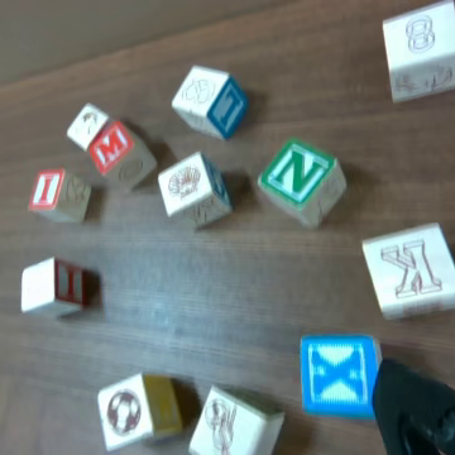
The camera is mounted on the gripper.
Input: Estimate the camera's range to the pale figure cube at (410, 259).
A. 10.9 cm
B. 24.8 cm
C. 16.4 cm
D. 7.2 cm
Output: C.
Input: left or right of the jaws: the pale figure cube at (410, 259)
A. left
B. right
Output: B.
